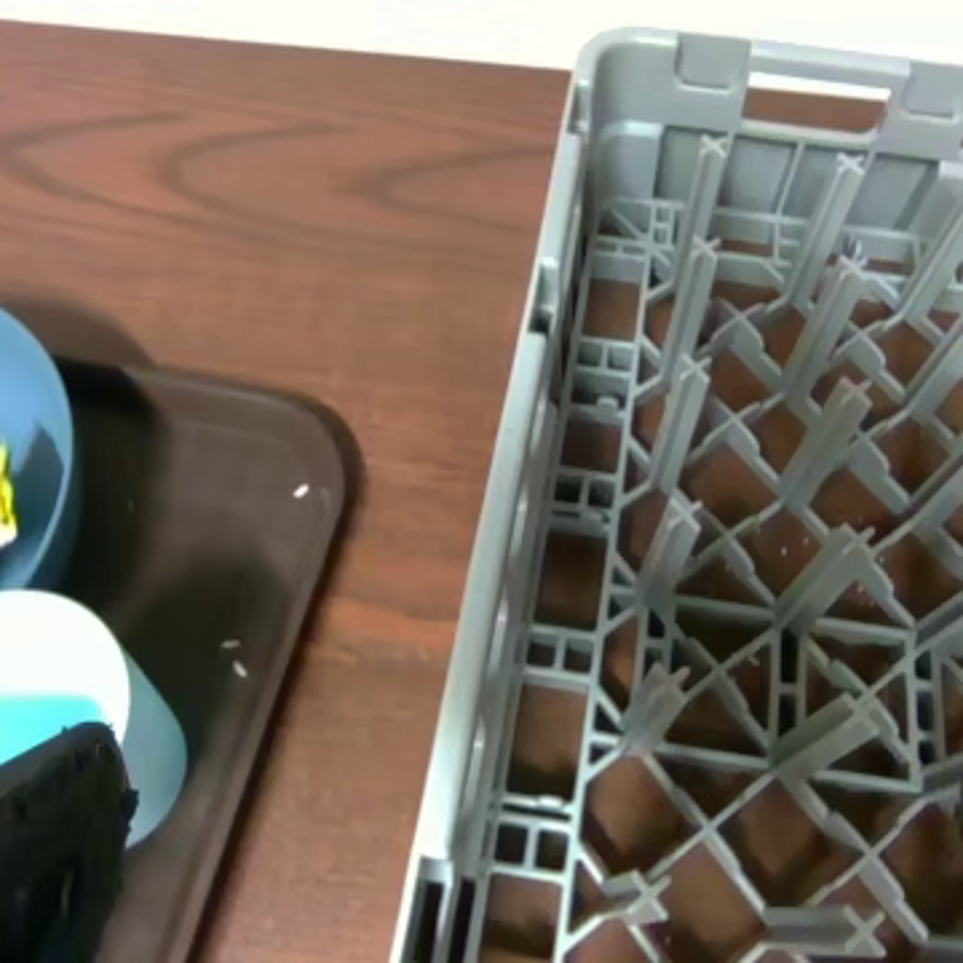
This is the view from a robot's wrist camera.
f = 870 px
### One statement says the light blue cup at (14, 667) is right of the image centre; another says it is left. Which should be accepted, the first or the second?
the second

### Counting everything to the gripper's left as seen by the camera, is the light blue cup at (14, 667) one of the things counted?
yes

